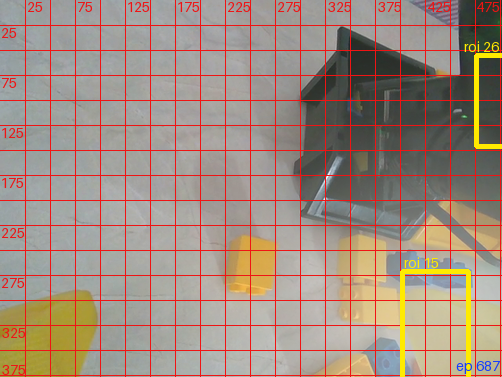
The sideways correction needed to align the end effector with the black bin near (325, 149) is 2.6 inches right.
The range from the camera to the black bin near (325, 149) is 10.2 inches.
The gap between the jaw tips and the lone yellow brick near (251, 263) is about 5.9 inches.
